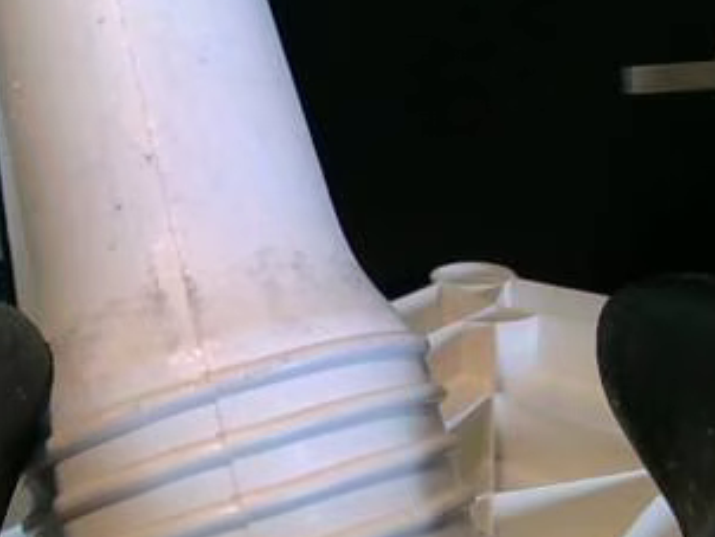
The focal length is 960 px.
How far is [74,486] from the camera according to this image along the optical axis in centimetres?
8.9

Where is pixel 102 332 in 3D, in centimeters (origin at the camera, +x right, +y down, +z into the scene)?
(-2.6, 0.6, 9.5)

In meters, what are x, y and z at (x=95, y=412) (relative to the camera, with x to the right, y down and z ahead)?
(-0.025, 0.014, 0.090)

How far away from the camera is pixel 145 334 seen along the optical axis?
9.4cm

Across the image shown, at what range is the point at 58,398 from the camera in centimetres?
9.2

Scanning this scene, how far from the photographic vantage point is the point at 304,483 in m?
0.09

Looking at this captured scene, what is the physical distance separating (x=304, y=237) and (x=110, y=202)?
0.068 ft

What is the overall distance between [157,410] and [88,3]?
46mm

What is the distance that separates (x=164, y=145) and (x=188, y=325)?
20mm

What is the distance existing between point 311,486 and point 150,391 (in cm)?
1.8

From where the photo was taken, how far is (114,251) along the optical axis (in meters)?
0.10

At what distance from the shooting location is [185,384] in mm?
90

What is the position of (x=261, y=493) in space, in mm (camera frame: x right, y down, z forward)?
(-9, 20, 85)

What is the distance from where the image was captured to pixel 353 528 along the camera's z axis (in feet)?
0.28

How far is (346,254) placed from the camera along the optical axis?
0.10m

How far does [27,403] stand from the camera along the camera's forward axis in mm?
84

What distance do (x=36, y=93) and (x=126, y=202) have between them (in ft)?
0.06
